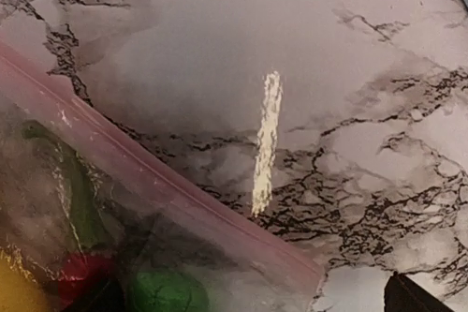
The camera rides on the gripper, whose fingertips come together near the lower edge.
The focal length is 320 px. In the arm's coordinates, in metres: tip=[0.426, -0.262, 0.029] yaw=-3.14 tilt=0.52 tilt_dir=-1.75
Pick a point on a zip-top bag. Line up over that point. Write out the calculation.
Zip-top bag: at (86, 185)
Where the gripper would land: (248, 276)
Offset right in the image: about -0.064 m
Offset up in the image: about 0.036 m
Image right, in the arm's axes = (cos(yaw), sin(yaw)) = (cos(-3.14), sin(-3.14)) = (-1.000, -0.002)
Image up, in the arm's axes = (-sin(yaw), cos(yaw)) = (0.002, -1.000)
Move = offset right * image right + offset up * image up = -0.064 * (-1.000, -0.002) + 0.036 * (0.002, -1.000) = (0.064, -0.036) m
Target = tip + move = (0.426, -0.262) + (0.064, -0.036) = (0.490, -0.298) m
Length of the move = sqrt(0.064^2 + (-0.036)^2) = 0.073 m
Lined up before the move (within 0.02 m)? 0.073 >= 0.02, so no
